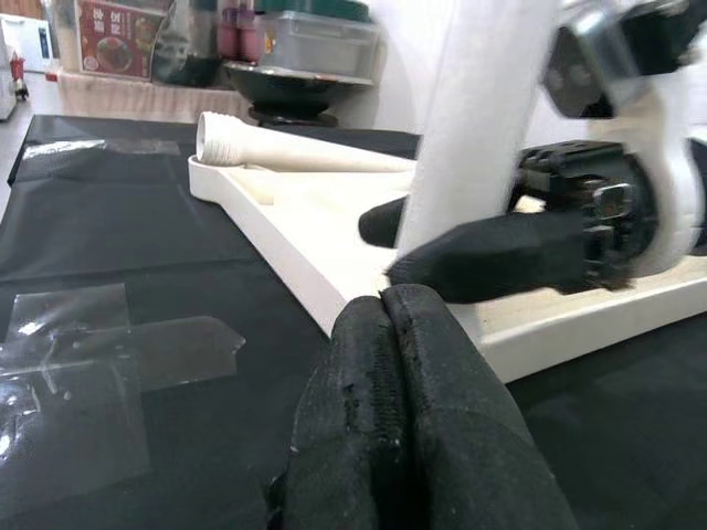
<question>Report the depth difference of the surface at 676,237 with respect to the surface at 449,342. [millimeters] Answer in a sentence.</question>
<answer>The surface at 676,237 is farther from the camera than the surface at 449,342 by 94 mm.</answer>
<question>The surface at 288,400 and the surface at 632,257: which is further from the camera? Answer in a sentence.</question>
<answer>Looking at the surface at 288,400 and the surface at 632,257, the one further back is the surface at 288,400.</answer>
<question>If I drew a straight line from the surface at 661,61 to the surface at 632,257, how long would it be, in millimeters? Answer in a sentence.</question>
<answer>The 3D distance between the surface at 661,61 and the surface at 632,257 comes to 68 mm.</answer>
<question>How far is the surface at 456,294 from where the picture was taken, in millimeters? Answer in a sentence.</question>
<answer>The photo places the surface at 456,294 at a depth of 153 mm.</answer>
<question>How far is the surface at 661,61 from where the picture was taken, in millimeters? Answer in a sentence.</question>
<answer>The camera's distance to the surface at 661,61 comes out to 149 mm.</answer>
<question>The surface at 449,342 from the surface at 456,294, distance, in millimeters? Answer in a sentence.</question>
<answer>The vector from the surface at 449,342 to the surface at 456,294 has a length of 83 mm.</answer>
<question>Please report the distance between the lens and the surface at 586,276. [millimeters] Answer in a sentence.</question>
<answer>From the viewpoint of this photo, the surface at 586,276 is 156 mm away.</answer>
